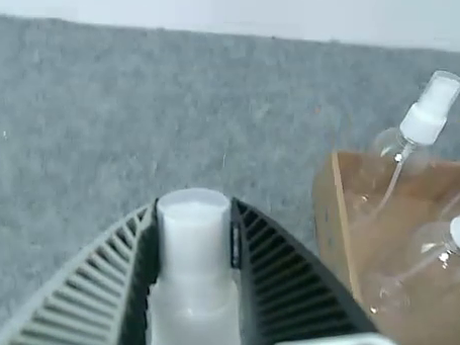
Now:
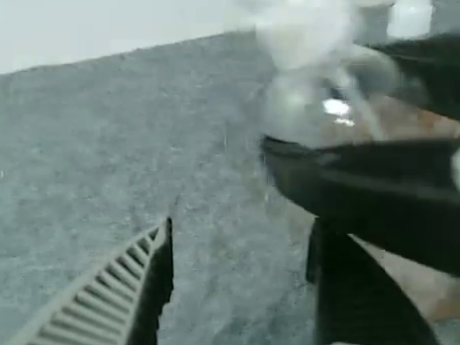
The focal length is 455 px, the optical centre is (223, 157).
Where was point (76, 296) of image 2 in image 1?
on the gripper
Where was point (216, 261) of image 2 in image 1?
hidden
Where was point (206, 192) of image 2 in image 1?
hidden
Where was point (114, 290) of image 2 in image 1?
on the gripper
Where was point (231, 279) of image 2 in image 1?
hidden
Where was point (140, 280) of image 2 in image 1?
on the gripper
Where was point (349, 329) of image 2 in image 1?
on the gripper
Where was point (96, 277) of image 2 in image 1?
on the gripper
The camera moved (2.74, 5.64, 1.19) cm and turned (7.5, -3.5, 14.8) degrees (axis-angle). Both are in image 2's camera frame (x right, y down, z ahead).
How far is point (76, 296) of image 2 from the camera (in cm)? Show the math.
Same point in image 1: it moves with the camera, so can't triangulate
Depth by eye ~ 9.3 cm
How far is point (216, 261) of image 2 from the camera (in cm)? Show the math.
Same point in image 1: hidden, so can't triangulate
Depth by eye ~ 27.2 cm
